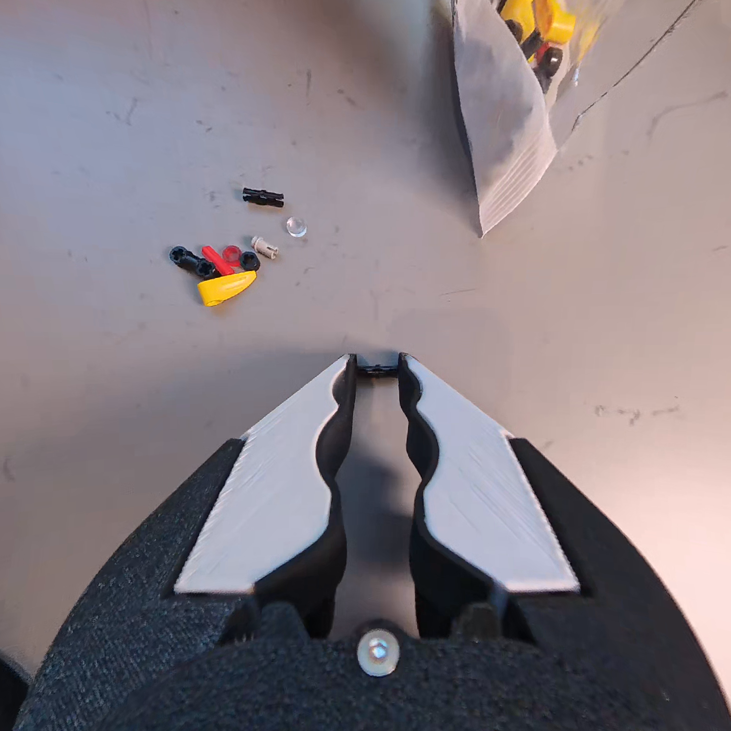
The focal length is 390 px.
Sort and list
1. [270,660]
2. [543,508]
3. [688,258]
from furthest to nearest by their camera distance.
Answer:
1. [688,258]
2. [543,508]
3. [270,660]

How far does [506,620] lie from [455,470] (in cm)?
3.1

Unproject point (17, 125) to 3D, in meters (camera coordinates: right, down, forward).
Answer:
(-0.149, -0.101, 0.186)

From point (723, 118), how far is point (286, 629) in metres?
0.250

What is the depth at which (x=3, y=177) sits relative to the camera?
18.1 cm

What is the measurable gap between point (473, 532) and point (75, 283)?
181 mm

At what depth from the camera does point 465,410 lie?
0.339ft

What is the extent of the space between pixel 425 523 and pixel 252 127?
0.596ft

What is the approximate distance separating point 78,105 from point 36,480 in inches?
6.29

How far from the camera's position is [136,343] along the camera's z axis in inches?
6.40

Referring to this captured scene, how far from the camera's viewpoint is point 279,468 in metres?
0.085

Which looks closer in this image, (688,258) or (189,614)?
(189,614)

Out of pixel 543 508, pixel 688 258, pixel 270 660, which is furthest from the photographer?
pixel 688 258

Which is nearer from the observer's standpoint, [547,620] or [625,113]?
[547,620]

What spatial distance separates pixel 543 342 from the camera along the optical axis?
0.155 metres

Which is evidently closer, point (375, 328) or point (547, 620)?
point (547, 620)

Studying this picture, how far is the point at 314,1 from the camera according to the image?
0.637ft

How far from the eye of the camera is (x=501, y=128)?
14.1 centimetres

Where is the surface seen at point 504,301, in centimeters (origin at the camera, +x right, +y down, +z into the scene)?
(5.7, -2.4, 15.9)

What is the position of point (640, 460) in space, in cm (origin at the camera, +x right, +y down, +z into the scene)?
(10.6, 3.7, 14.2)

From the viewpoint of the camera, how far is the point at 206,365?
0.159 metres

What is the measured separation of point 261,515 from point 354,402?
0.079 metres

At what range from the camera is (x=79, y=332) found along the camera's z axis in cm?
16.4
